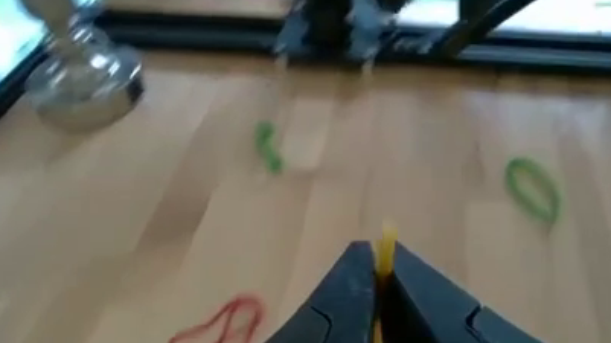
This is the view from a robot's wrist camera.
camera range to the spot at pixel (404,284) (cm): 8.2
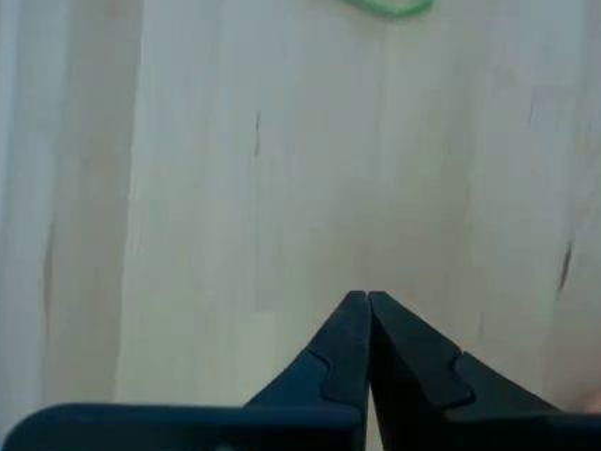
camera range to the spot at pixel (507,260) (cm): 22.8
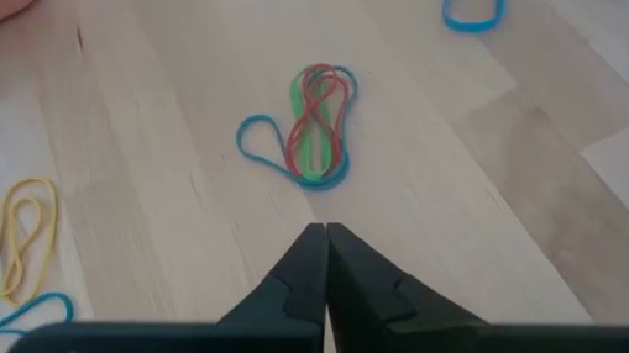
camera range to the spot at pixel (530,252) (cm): 21.1
